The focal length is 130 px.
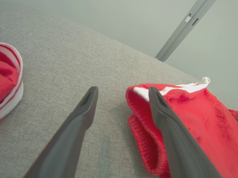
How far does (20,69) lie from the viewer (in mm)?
129

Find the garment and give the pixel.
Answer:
[200,116]

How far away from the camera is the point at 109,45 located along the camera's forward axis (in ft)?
0.988

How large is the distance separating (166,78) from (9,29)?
321mm

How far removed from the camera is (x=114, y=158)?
0.139 m

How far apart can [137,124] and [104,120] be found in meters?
0.041

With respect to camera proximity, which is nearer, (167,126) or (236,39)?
(167,126)

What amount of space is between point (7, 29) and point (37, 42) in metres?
0.054

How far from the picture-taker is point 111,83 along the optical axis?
0.208 m

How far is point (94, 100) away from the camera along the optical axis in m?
0.093

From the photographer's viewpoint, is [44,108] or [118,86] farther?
[118,86]

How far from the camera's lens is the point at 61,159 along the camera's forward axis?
56mm

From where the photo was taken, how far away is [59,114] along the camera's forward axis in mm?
143

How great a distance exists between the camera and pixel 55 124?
0.135 metres

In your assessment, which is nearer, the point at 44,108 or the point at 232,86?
the point at 44,108

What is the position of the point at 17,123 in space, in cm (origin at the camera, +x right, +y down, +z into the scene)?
(-9.8, 3.3, 12.2)

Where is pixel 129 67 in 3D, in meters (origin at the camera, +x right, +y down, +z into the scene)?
(0.022, -0.045, 0.264)

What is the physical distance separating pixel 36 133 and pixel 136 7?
1.961ft
